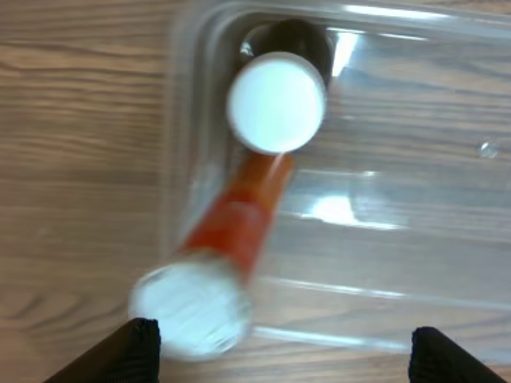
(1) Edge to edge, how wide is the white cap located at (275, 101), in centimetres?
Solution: Roughly 2.9 cm.
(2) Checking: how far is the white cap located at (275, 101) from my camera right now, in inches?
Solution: The white cap located at (275, 101) sits about 5.2 in away.
